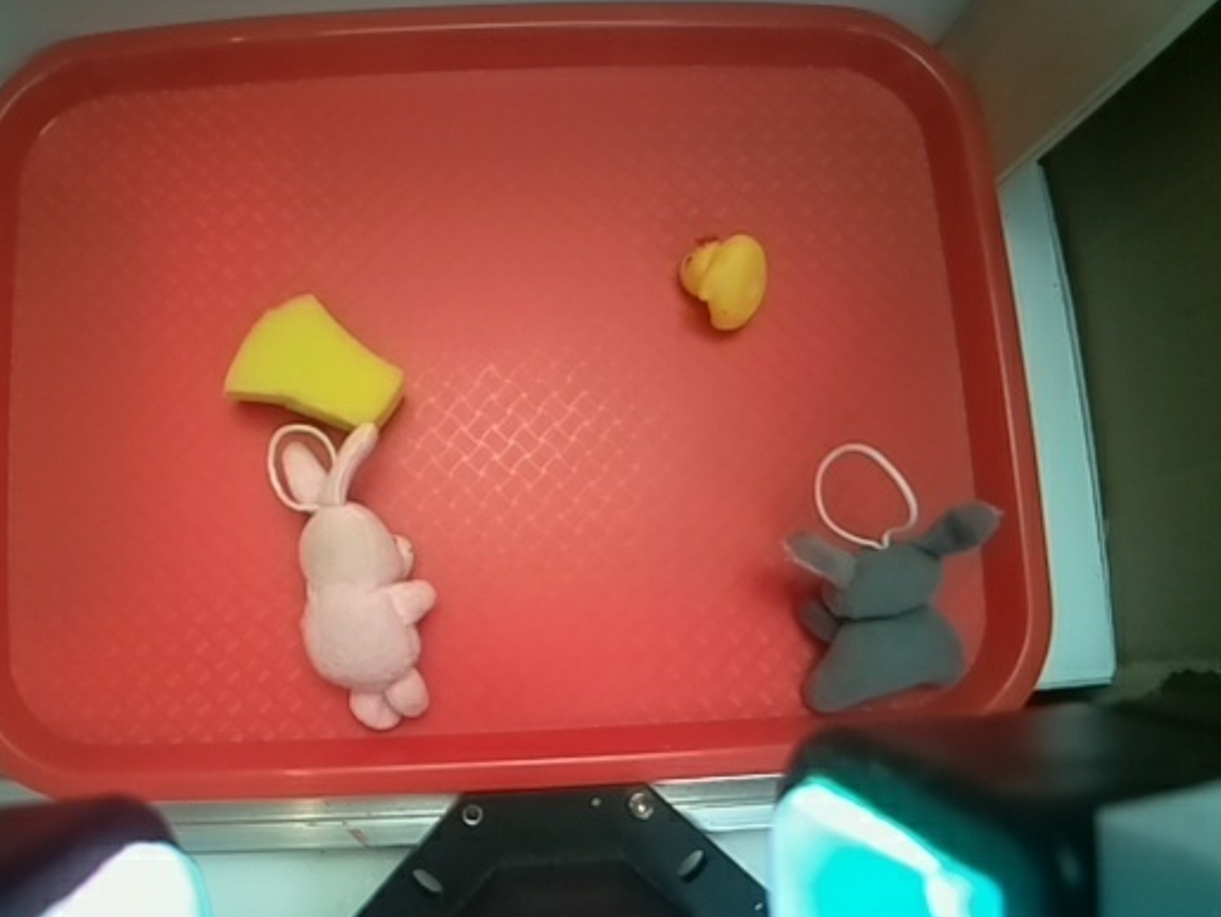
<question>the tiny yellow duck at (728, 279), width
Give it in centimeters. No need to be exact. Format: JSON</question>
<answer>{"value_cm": 3}</answer>
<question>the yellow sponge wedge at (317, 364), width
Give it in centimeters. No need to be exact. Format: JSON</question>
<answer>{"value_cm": 4}</answer>
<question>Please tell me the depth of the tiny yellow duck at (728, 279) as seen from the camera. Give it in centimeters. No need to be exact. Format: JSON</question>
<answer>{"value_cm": 28}</answer>
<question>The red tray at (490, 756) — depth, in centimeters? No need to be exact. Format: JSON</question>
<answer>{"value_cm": 28}</answer>
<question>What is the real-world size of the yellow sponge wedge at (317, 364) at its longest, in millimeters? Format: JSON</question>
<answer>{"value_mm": 59}</answer>
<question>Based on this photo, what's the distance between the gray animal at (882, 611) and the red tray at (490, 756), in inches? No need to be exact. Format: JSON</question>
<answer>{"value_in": 6}</answer>
